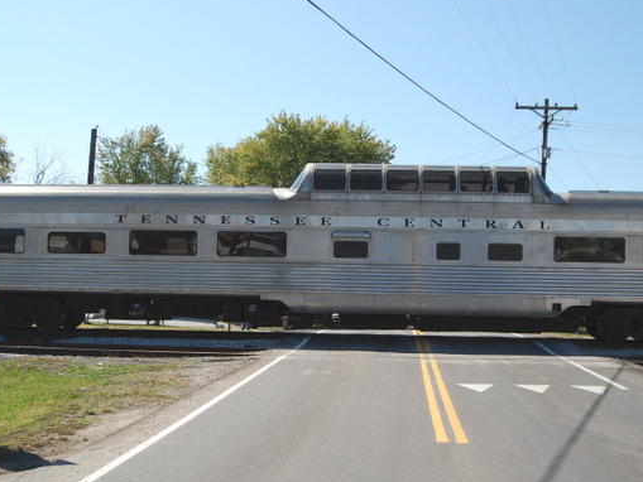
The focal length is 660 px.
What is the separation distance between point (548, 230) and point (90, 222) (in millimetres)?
12001

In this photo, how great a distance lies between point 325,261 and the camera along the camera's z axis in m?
17.2

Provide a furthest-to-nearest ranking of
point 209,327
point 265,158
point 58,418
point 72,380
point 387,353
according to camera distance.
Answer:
point 265,158 → point 209,327 → point 387,353 → point 72,380 → point 58,418

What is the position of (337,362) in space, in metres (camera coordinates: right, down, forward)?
(0.34, 2.55, 13.72)

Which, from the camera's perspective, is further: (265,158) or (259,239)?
(265,158)

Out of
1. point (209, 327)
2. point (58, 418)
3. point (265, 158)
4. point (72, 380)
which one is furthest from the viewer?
point (265, 158)

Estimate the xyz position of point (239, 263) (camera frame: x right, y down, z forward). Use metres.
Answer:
(-2.14, 0.58, 17.31)

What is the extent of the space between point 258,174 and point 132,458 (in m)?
48.4

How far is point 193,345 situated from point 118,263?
118 inches

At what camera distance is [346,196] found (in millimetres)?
17360

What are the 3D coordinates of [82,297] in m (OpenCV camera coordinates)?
(-6.43, 1.52, 18.03)

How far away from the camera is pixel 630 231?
16602mm

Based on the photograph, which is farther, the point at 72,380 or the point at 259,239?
the point at 259,239

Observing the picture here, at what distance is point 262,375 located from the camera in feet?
39.2

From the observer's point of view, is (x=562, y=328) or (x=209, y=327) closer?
(x=562, y=328)

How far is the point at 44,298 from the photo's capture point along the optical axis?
18.1 m

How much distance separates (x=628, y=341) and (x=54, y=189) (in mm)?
16176

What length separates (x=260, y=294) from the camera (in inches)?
677

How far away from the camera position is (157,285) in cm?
1747

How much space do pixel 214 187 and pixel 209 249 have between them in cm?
197

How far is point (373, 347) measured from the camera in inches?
657

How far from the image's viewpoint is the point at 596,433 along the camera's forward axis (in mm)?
7665

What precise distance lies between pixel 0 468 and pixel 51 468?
20.2 inches
